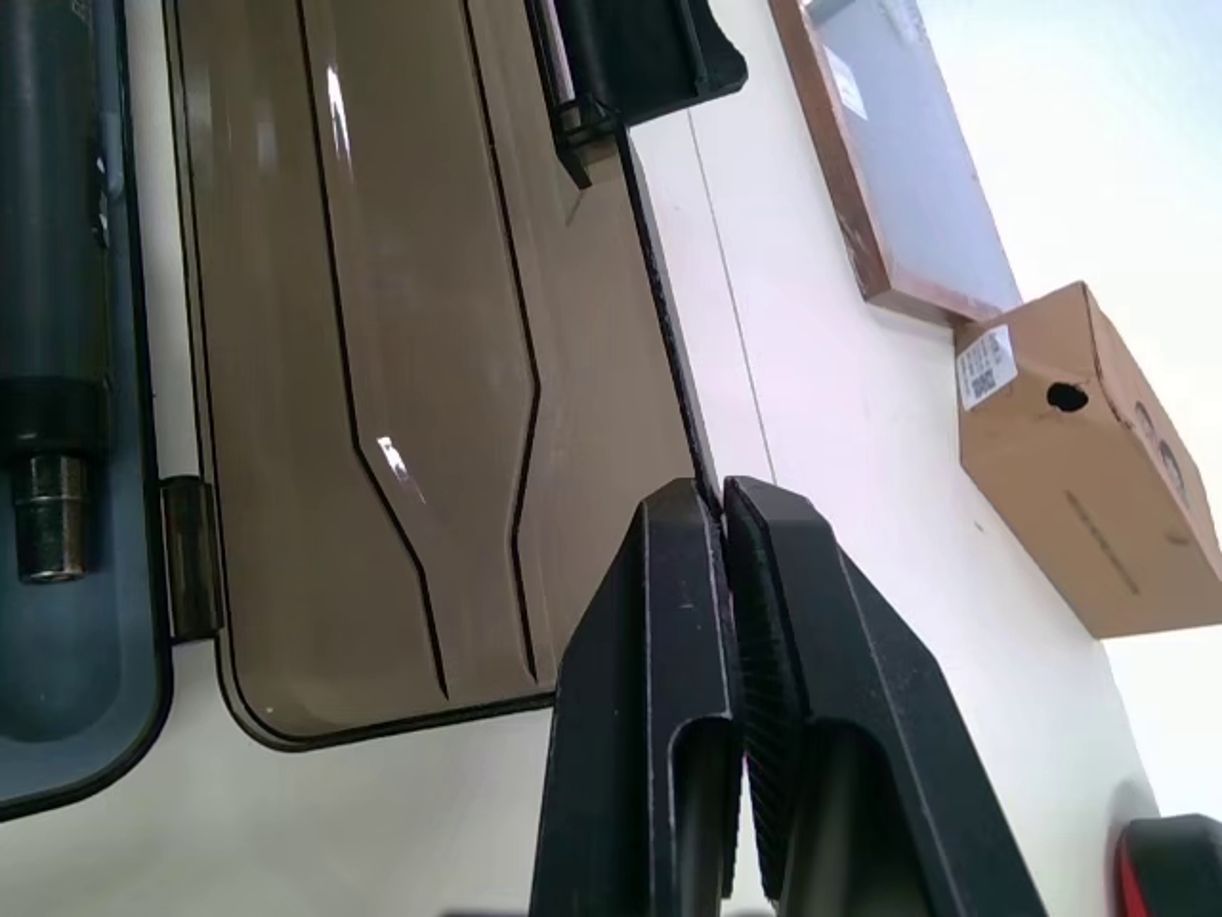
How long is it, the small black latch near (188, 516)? 1.1 inches
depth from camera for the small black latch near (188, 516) 4.9 inches
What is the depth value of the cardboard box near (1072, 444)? 15.7 inches
